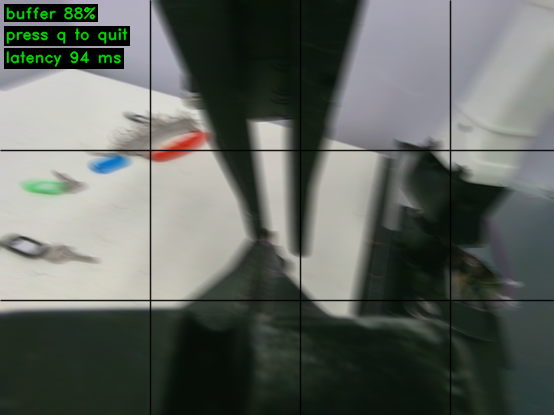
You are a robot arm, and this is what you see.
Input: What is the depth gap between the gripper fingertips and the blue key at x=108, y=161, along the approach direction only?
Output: Roughly 11.3 inches.
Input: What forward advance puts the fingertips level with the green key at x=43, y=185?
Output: Roughly 8.6 inches.
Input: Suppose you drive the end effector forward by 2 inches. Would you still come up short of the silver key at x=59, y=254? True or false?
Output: True.
